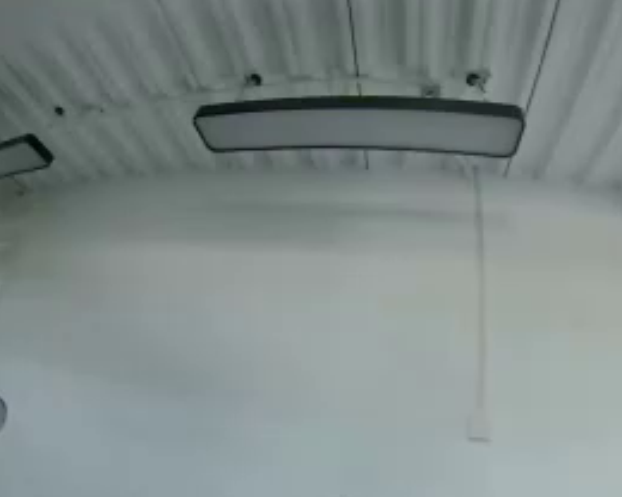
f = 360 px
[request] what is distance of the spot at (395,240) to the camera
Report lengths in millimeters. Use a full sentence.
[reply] The spot at (395,240) appears at a camera distance of 1631 mm.
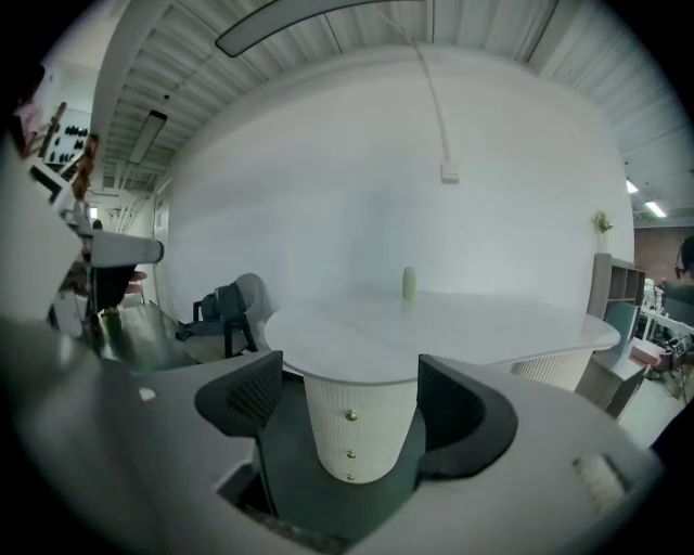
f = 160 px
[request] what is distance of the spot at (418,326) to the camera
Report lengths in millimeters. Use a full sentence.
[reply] The spot at (418,326) appears at a camera distance of 383 mm.
